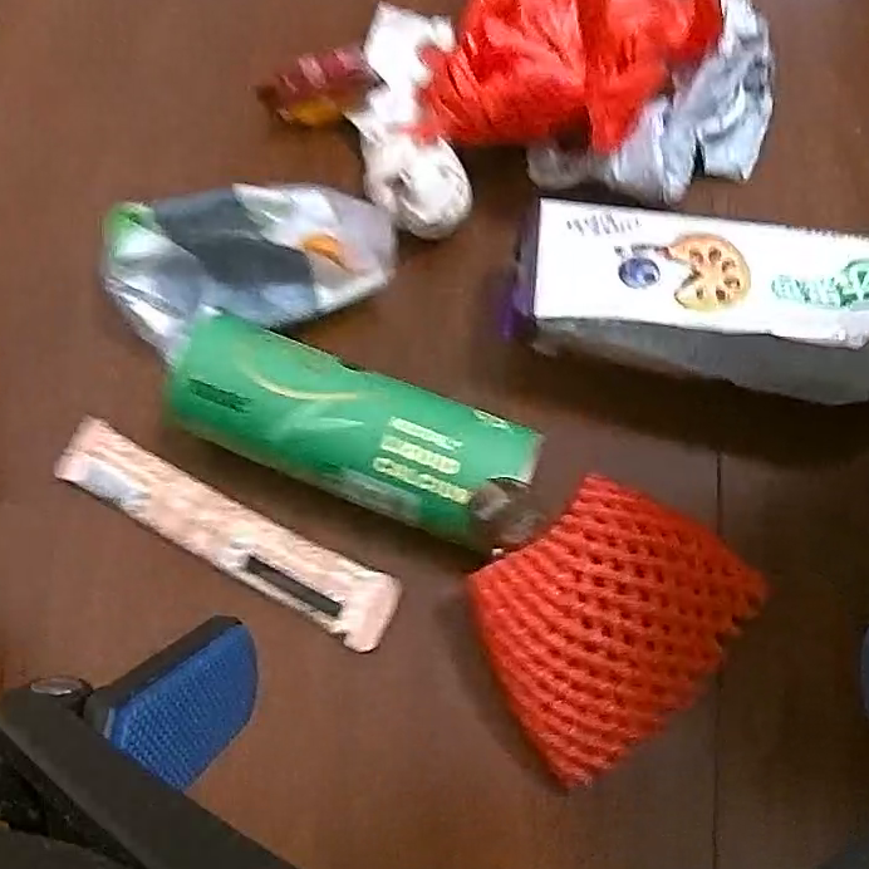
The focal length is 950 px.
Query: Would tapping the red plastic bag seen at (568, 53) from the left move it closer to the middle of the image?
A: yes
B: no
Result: B: no
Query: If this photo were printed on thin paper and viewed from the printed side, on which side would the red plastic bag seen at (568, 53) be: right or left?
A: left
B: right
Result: B: right
